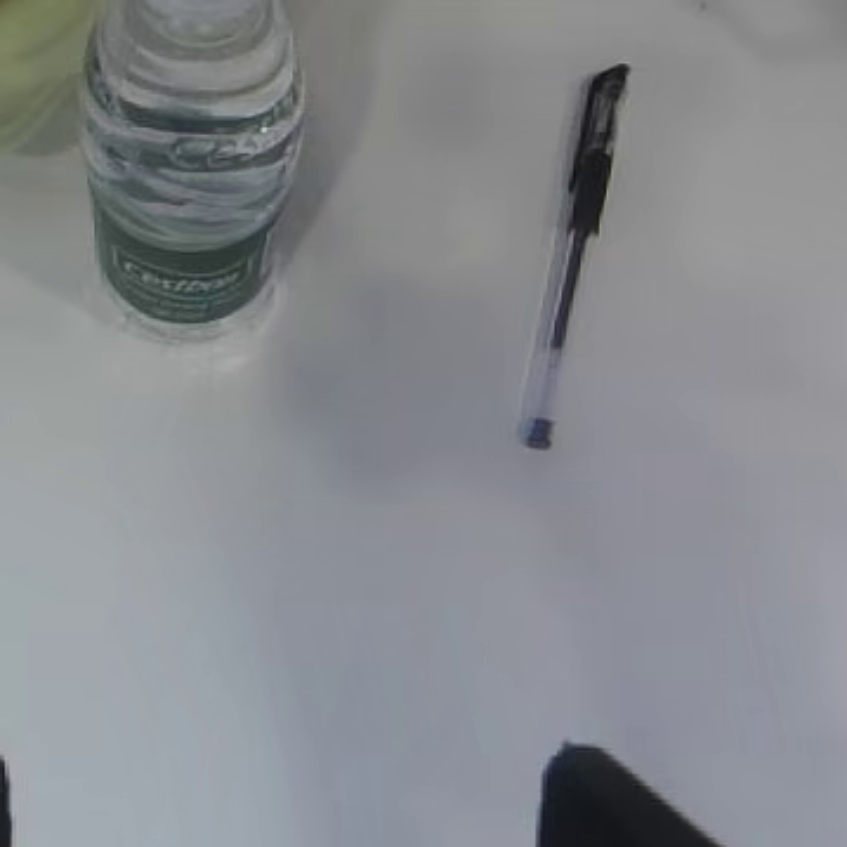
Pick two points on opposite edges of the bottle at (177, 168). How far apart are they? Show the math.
True size ≈ 5.4 cm
Edges: (88, 168), (293, 168)
Apparent size = 293 − 88 = 205 px
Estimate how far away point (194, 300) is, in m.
0.356
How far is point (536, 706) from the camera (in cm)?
38.0
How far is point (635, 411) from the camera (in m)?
0.405
